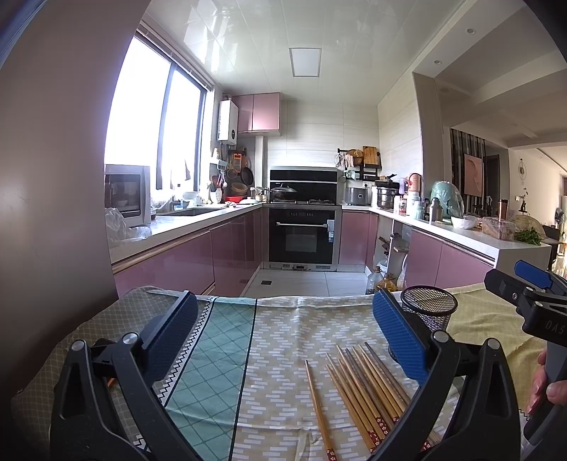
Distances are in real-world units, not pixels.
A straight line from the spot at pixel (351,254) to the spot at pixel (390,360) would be 7.6 feet long.
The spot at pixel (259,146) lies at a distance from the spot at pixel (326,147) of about 3.0 feet.
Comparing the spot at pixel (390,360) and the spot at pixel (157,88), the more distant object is the spot at pixel (157,88).
